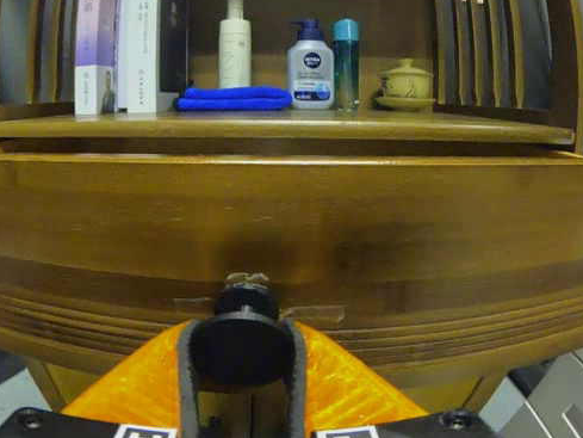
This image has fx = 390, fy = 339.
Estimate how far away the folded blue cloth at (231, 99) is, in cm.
47.3
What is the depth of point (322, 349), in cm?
11.6
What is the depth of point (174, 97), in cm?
50.0
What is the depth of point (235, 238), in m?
0.16
